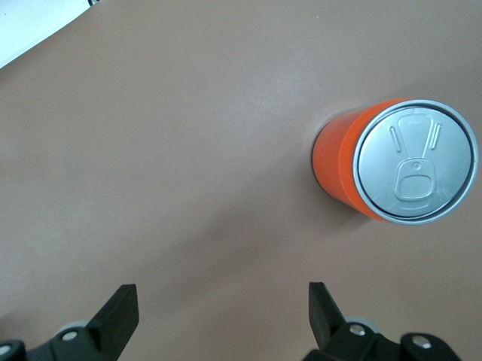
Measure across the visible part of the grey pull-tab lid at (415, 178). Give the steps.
True size ≈ 16.1 cm
Edge pixels: (415, 100), (415, 223)
Size in the image = 223 - 100 = 123 px
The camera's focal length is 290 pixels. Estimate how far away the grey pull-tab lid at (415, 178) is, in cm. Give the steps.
Depth = focal length · true size / size in the image = 290 · 16.1 / 123 = 38.0 cm
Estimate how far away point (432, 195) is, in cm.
38.4
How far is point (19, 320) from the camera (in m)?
0.629
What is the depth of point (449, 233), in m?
0.592
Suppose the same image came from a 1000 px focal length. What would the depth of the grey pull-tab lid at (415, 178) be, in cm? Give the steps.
Depth = focal length · true size / size in the image = 1000 · 16.1 / 123 = 130.9 cm
